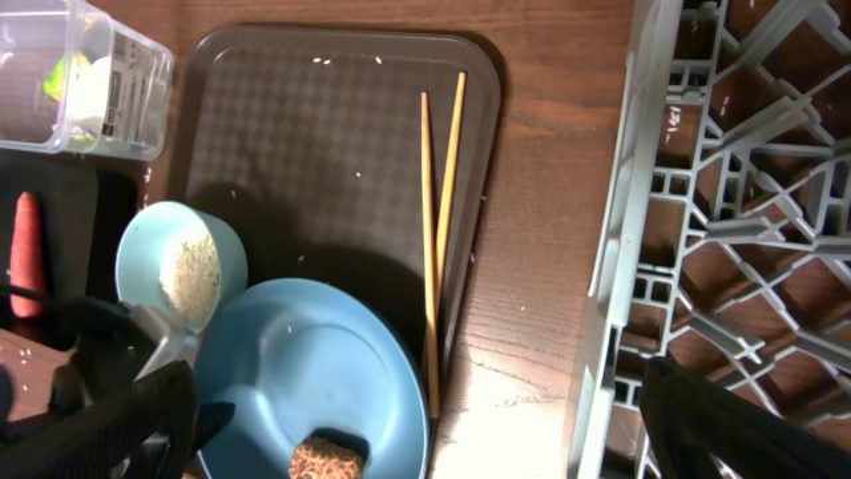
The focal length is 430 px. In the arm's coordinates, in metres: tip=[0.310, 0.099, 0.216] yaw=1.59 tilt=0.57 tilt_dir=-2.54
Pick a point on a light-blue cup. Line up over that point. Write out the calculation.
Light-blue cup: pixel (166, 217)
Spot straight below the gripper: (527, 298)
Offset right in the picture ≈ -0.303 m
Offset up in the picture ≈ 0.063 m
Picture right, in the arm's axes = (cos(yaw), sin(yaw)) = (cos(1.59), sin(1.59)) = (-0.019, 1.000)
Picture up, in the arm's axes = (-sin(yaw), cos(yaw)) = (-1.000, -0.019)
Move = offset right * picture right + offset up * picture up = -0.303 * (-0.019, 1.000) + 0.063 * (-1.000, -0.019) = (-0.057, -0.304) m
New position = tip + move = (0.310, 0.099) + (-0.057, -0.304) = (0.253, -0.205) m
Length of the move = sqrt((-0.057)^2 + (-0.304)^2) = 0.309 m
Lined up before moving (within 0.02 m)? 0.309 >= 0.02, so no
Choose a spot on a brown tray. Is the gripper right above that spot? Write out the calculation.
Brown tray: pixel (297, 165)
Spot straight below the gripper: (527, 298)
Offset right in the picture ≈ -0.192 m
Offset up in the picture ≈ 0.108 m
Picture right, in the arm's axes = (cos(yaw), sin(yaw)) = (cos(1.59), sin(1.59)) = (-0.019, 1.000)
Picture up, in the arm's axes = (-sin(yaw), cos(yaw)) = (-1.000, -0.019)
Move = offset right * picture right + offset up * picture up = -0.192 * (-0.019, 1.000) + 0.108 * (-1.000, -0.019) = (-0.104, -0.194) m
New position = tip + move = (0.310, 0.099) + (-0.104, -0.194) = (0.206, -0.095) m
Length of the move = sqrt((-0.104)^2 + (-0.194)^2) = 0.220 m
Lined up (within 0.02 m)? 0.220 >= 0.02, so no
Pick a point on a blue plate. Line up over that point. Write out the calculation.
Blue plate: pixel (302, 358)
Spot straight below the gripper: (527, 298)
Offset right in the picture ≈ -0.186 m
Offset up in the picture ≈ -0.056 m
Picture right, in the arm's axes = (cos(yaw), sin(yaw)) = (cos(1.59), sin(1.59)) = (-0.019, 1.000)
Picture up, in the arm's axes = (-sin(yaw), cos(yaw)) = (-1.000, -0.019)
Move = offset right * picture right + offset up * picture up = -0.186 * (-0.019, 1.000) + (-0.056) * (-1.000, -0.019) = (0.060, -0.185) m
New position = tip + move = (0.310, 0.099) + (0.060, -0.185) = (0.370, -0.086) m
Length of the move = sqrt(0.060^2 + (-0.185)^2) = 0.194 m
Lined up before moving (within 0.02 m)? 0.194 >= 0.02, so no
